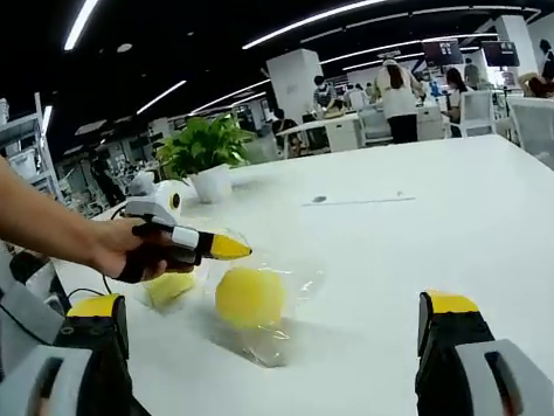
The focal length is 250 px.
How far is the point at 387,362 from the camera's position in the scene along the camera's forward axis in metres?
0.197

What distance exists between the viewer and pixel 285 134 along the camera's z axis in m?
3.682

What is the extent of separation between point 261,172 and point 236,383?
3.416 ft

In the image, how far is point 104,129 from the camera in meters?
4.570

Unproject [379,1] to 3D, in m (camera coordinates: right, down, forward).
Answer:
(1.580, -3.065, 2.489)

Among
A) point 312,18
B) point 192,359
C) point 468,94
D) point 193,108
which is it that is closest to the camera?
point 192,359

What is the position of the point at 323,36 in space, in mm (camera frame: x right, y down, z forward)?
(1037, -3722, 4380)

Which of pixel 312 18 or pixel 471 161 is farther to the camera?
pixel 312 18

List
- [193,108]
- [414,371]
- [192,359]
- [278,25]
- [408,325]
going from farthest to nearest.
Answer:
[193,108], [278,25], [192,359], [408,325], [414,371]

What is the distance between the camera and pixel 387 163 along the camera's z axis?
788mm

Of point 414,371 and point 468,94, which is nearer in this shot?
point 414,371

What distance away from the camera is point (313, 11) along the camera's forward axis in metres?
2.948

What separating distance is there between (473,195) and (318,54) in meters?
6.390

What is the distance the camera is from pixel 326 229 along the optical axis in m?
0.501

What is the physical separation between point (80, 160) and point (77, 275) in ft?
18.834

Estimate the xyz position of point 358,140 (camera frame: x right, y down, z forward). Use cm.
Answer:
(107.5, -87.3, 304.0)

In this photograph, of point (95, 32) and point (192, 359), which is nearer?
point (192, 359)

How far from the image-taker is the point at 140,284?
467mm

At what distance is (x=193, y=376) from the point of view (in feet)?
0.768

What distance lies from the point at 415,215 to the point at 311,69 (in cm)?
572.2

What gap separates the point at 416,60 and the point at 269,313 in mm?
6994

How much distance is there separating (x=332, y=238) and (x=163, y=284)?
0.322 meters

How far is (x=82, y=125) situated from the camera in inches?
160.06
